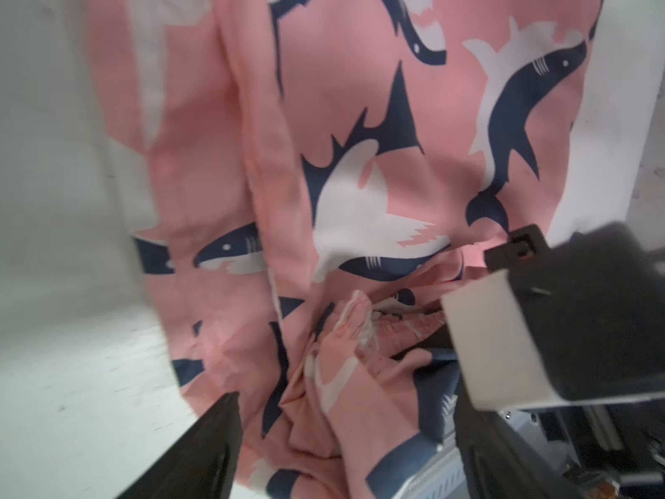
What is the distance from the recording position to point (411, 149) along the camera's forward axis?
16.7 centimetres

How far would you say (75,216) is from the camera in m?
0.110

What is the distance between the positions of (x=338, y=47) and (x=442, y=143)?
0.284 ft

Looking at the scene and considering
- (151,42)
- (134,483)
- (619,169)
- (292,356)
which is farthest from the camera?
(619,169)

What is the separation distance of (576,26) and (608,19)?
0.433ft

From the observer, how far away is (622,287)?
2.52 inches

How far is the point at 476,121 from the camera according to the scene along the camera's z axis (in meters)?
0.187

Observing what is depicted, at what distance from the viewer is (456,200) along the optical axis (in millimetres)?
195

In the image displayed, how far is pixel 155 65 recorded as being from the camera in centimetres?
10.9

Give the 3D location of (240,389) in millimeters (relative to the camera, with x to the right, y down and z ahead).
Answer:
(-49, 71, 157)

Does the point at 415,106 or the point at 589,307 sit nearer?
the point at 589,307

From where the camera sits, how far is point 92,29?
0.328 ft

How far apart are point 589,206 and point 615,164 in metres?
0.086

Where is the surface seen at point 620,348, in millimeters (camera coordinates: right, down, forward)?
(68, 22, 61)

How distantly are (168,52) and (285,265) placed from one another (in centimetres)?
9.3

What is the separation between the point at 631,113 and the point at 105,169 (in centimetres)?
59.6

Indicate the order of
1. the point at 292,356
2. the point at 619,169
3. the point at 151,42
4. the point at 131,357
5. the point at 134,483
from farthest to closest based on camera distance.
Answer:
the point at 619,169 → the point at 292,356 → the point at 131,357 → the point at 151,42 → the point at 134,483

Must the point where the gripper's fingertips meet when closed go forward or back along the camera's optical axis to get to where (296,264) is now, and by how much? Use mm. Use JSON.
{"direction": "forward", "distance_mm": 50}

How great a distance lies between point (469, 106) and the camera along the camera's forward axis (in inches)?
7.16

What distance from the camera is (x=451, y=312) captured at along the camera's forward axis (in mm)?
89

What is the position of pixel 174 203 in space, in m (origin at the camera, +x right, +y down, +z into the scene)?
(-0.066, -0.018, 0.123)

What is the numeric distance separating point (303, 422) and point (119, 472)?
8.5 centimetres

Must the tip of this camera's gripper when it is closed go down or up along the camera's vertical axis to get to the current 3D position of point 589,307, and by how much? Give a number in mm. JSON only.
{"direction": "up", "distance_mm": 35}

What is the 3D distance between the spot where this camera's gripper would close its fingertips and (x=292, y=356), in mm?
69

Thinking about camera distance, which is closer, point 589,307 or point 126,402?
point 589,307

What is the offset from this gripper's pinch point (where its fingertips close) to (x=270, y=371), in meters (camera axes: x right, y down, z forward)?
(-0.042, 0.016, 0.067)
